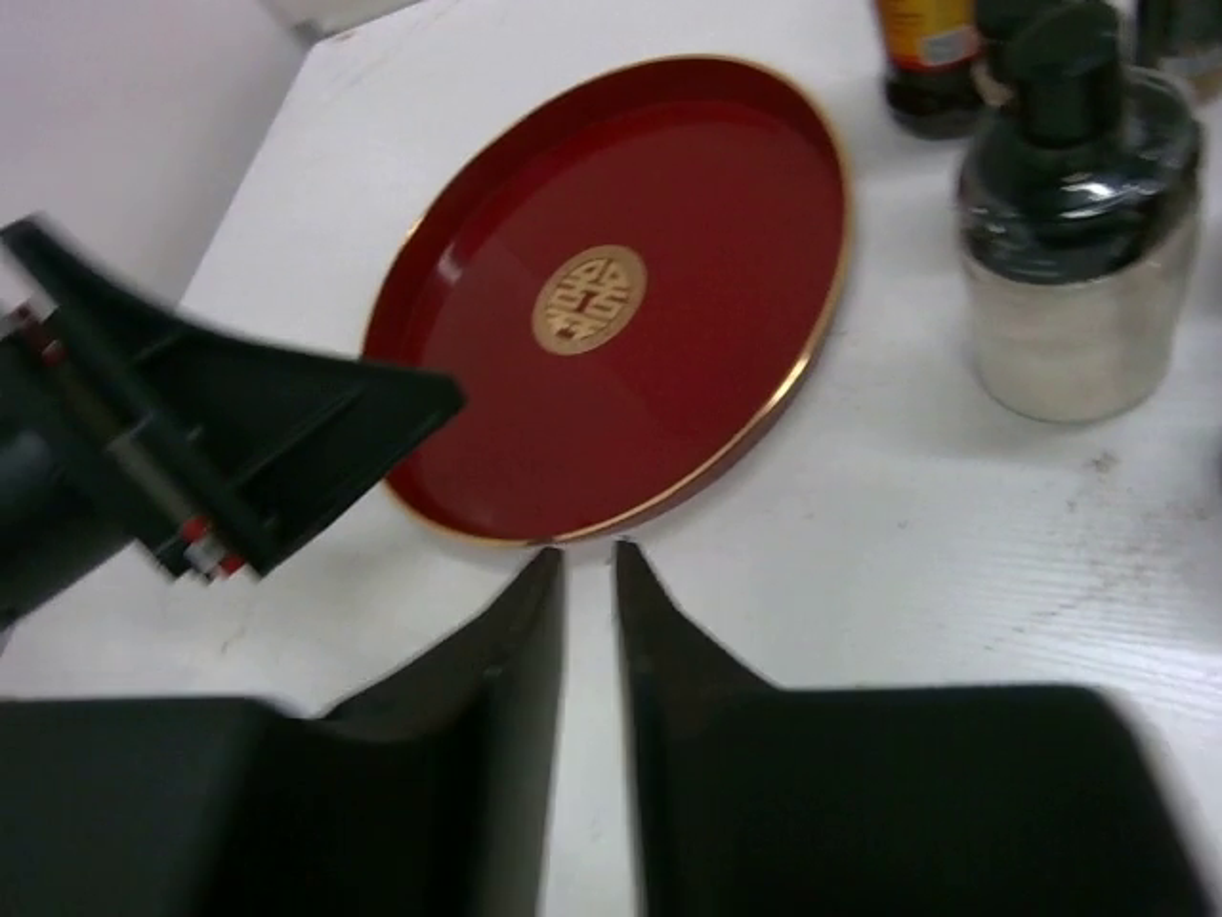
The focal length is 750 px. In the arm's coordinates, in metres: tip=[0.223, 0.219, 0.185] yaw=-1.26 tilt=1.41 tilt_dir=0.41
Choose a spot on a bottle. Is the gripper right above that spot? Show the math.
Bottle: at (1079, 191)
Spot straight below the gripper: (824, 708)
Error right in the picture ≈ 0.113 m
Error up in the picture ≈ 0.097 m
Picture right, in the arm's axes = (cos(yaw), sin(yaw)) = (cos(-1.26), sin(-1.26)) = (0.306, -0.952)
Picture up, in the arm's axes = (-sin(yaw), cos(yaw)) = (0.952, 0.306)
Move = error right × picture right + error up × picture up = 0.113 × (0.306, -0.952) + 0.097 × (0.952, 0.306) = (0.127, -0.078) m
Goal = tip + move = (0.223, 0.219) + (0.127, -0.078) = (0.350, 0.141) m
Length of the move = √(0.127² + (-0.078)²) = 0.149 m
Lined up (within 0.02 m)? 0.149 ≥ 0.02, so no
